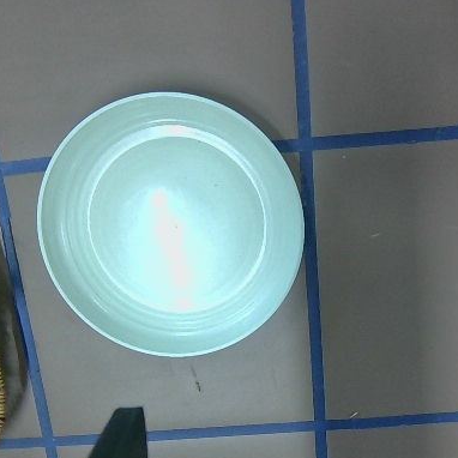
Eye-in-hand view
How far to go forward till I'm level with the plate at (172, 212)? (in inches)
10.9 in
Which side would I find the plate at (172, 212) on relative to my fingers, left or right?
left
